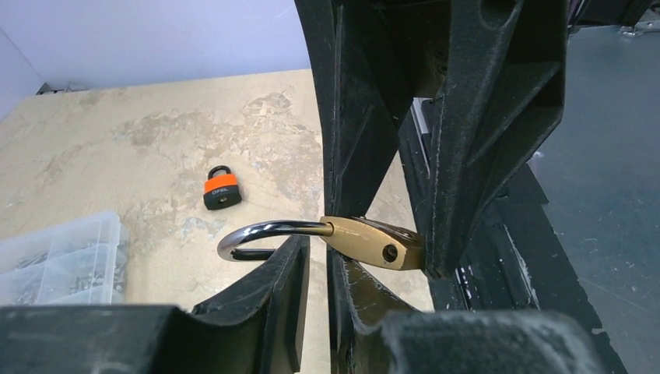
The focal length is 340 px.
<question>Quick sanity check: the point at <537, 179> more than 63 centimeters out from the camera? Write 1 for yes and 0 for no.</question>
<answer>0</answer>
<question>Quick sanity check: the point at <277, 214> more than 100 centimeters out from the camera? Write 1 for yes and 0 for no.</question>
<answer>0</answer>
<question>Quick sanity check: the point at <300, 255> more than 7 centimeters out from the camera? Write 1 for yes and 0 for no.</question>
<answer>1</answer>
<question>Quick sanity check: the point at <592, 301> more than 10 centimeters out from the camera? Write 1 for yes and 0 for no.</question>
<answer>1</answer>
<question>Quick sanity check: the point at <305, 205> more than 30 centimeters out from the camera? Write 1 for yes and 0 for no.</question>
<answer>1</answer>
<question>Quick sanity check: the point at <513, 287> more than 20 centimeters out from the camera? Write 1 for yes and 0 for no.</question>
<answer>1</answer>
